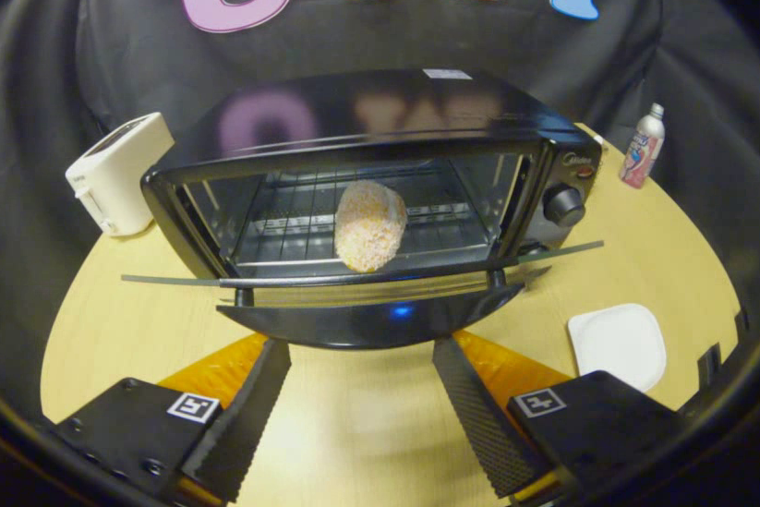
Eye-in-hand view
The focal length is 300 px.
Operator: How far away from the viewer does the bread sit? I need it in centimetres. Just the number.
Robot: 22.8
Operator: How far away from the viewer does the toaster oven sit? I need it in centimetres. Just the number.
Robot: 17.5
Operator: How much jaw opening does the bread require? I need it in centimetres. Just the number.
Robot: 5.4
